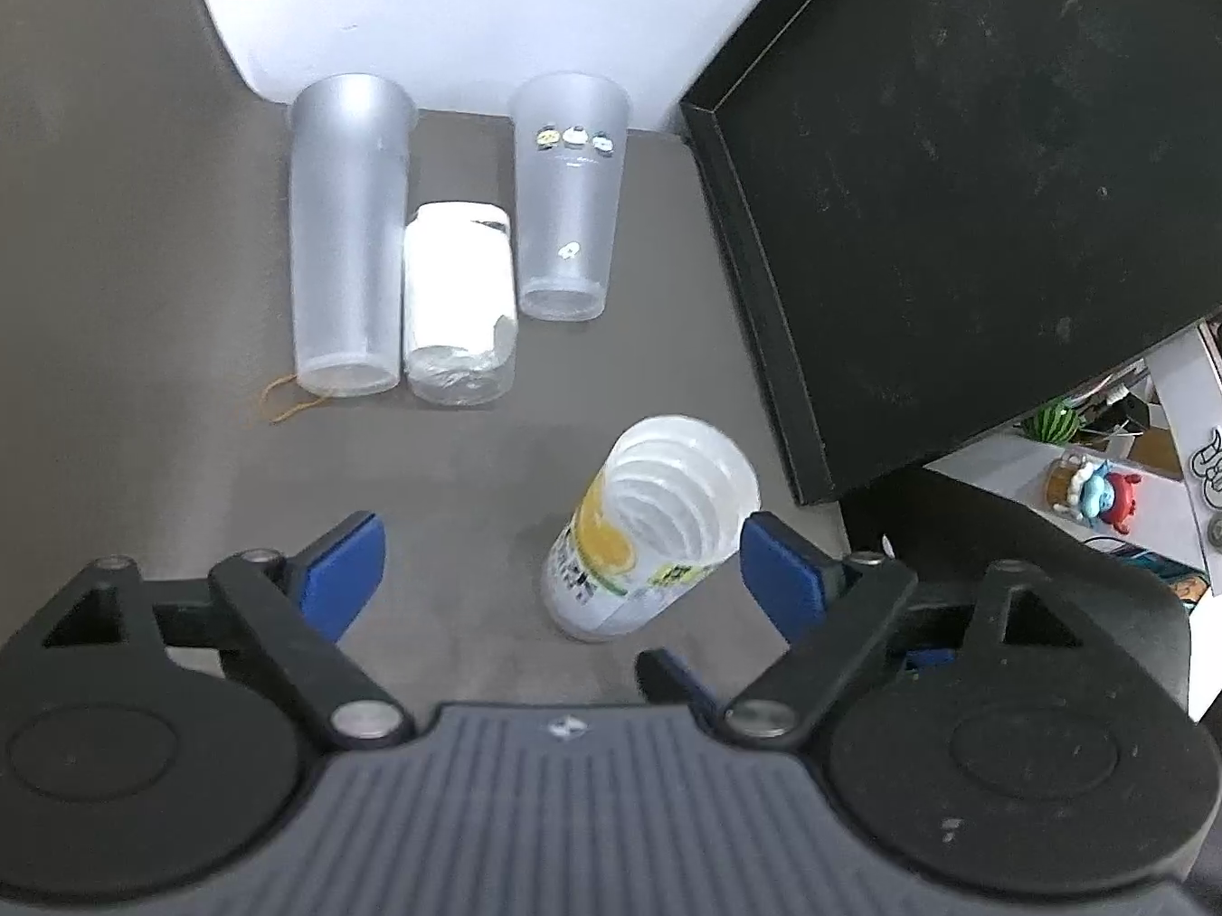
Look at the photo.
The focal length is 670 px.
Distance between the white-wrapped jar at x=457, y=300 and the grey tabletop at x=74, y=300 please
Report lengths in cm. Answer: Approximately 19.2 cm.
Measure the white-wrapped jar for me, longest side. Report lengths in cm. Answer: Approximately 11.6 cm.
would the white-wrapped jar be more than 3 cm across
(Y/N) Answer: Y.
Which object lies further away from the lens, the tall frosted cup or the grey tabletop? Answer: The tall frosted cup.
